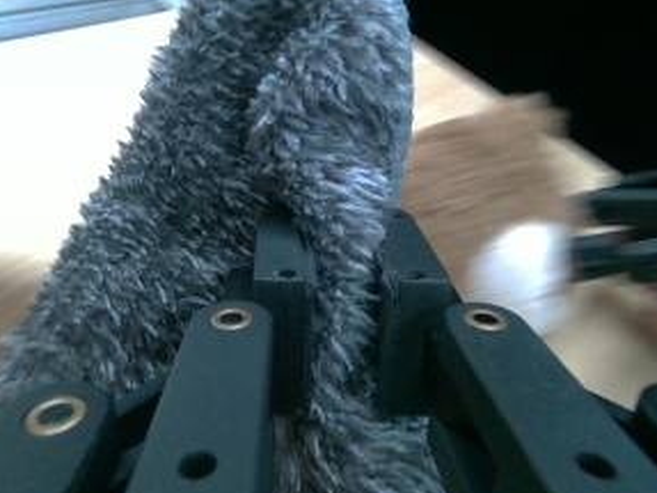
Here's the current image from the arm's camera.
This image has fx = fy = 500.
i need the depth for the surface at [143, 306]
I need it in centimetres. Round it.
11 cm or so.
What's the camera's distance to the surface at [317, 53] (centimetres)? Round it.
11 cm.
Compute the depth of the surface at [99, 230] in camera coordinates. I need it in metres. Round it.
The surface at [99, 230] sits about 0.11 m away.
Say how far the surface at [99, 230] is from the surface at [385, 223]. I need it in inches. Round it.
approx 3 in
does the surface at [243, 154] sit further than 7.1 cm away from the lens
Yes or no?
yes
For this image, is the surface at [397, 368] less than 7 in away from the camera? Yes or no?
yes
